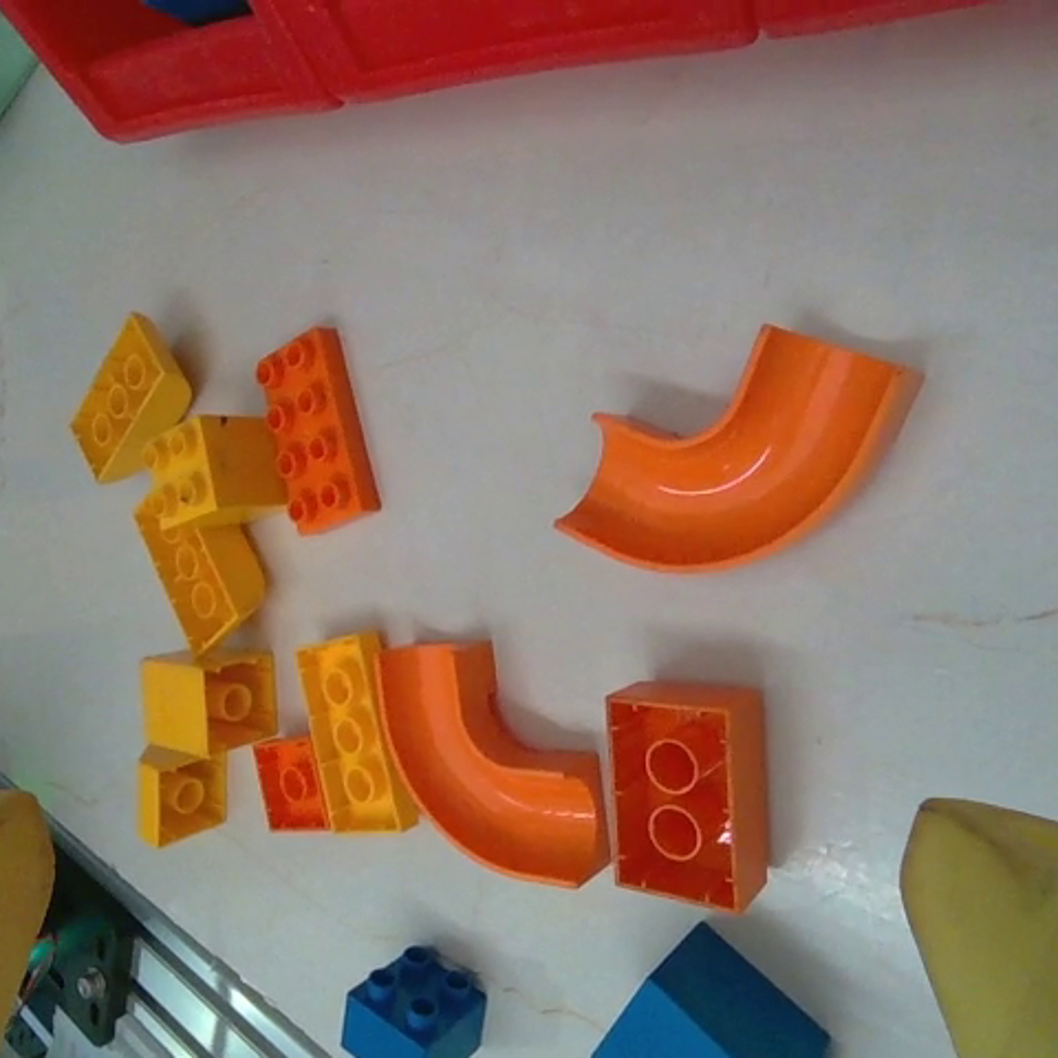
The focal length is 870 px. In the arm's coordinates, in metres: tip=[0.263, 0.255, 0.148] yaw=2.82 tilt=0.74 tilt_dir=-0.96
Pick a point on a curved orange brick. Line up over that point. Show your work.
Curved orange brick: at (721, 497)
Where the gripper would land: (818, 650)
Gap right in the image ≈ -0.019 m
Gap up in the image ≈ 0.036 m
Image right, in the arm's axes = (cos(yaw), sin(yaw)) = (cos(2.82), sin(2.82)) = (-0.949, 0.316)
Image up, in the arm's axes = (-sin(yaw), cos(yaw)) = (-0.316, -0.949)
Move = gap right × image right + gap up × image up = -0.019 × (-0.949, 0.316) + 0.036 × (-0.316, -0.949) = (0.007, -0.040) m
Target = tip + move = (0.263, 0.255) + (0.007, -0.040) = (0.270, 0.215) m
Length of the move = √(0.007² + (-0.040)²) = 0.041 m
Already lined up (within 0.02 m)? 0.041 ≥ 0.02, so no
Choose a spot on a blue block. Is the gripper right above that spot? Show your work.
Blue block: at (417, 1008)
Where the gripper would land: (818, 650)
Gap right in the image ≈ -0.105 m
Gap up in the image ≈ -0.118 m
Image right, in the arm's axes = (cos(yaw), sin(yaw)) = (cos(2.82), sin(2.82)) = (-0.949, 0.316)
Image up, in the arm's axes = (-sin(yaw), cos(yaw)) = (-0.316, -0.949)
Move = gap right × image right + gap up × image up = -0.105 × (-0.949, 0.316) + (-0.118) × (-0.316, -0.949) = (0.137, 0.079) m
Target = tip + move = (0.263, 0.255) + (0.137, 0.079) = (0.400, 0.334) m
Length of the move = √(0.137² + 0.079²) = 0.158 m
Lined up (within 0.02 m)? 0.158 ≥ 0.02, so no
